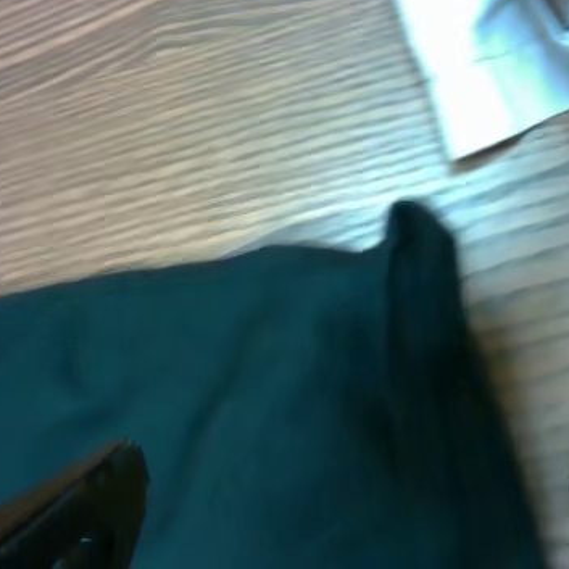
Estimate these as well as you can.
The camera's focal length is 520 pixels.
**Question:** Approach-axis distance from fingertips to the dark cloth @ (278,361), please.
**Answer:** 9.1 centimetres

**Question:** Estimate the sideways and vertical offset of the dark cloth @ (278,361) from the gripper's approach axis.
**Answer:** Left by 3.0 centimetres / down by 3.8 centimetres

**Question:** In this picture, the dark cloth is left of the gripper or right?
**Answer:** Left

